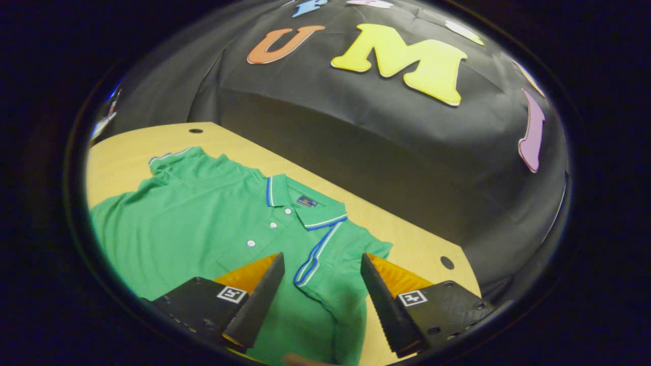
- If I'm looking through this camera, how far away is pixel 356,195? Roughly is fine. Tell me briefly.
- 44 centimeters, roughly.
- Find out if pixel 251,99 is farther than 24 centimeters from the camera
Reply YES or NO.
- YES
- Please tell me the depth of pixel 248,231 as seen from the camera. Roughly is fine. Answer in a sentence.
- It's about 19 centimeters away.
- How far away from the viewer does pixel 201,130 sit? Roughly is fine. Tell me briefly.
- Roughly 47 centimeters from the viewpoint.
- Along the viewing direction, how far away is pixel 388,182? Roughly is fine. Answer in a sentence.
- Pixel 388,182 sits about 39 centimeters away.
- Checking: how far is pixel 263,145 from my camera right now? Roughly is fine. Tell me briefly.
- Somewhere near 49 centimeters.
